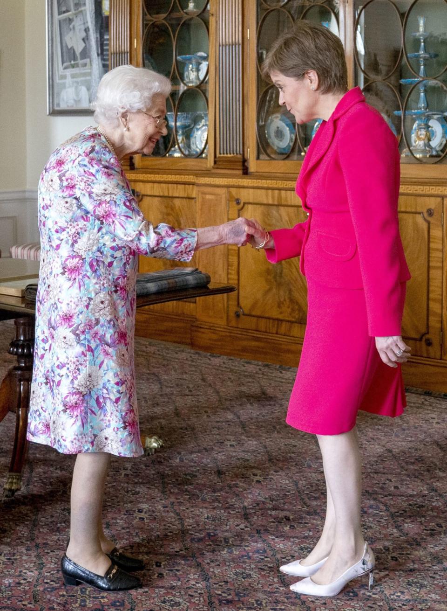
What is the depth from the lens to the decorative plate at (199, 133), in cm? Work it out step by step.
Opposite edges: (201, 115), (197, 156)
True span parallel to the image plane ≈ 27.0 cm
Span in pixels = sqrt((201 - 197)^2 + (156 - 115)^2) = 41 px
Focal length ≈ 800 px
Distance from the camera = focal length * true span / span in pixels = 800 * 27.0 / 41 = 526.8 cm
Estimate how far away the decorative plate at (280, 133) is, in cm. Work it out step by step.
Opposite edges: (279, 113), (280, 154)
True span parallel to the image plane ≈ 24.6 cm
Span in pixels = sqrt((280 - 279)^2 + (154 - 113)^2) = 41 px
Distance from the camera = focal length * true span / span in pixels = 800 * 24.6 / 41 = 480.0 cm
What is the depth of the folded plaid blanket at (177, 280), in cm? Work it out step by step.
Opposite edges: (136, 286), (209, 275)
True span parallel to the image plane ≈ 29.4 cm
Span in pixels = sqrt((209 - 136)^2 + (286 - 275)^2) = 74 px
Distance from the camera = focal length * true span / span in pixels = 800 * 29.4 / 74 = 317.8 cm
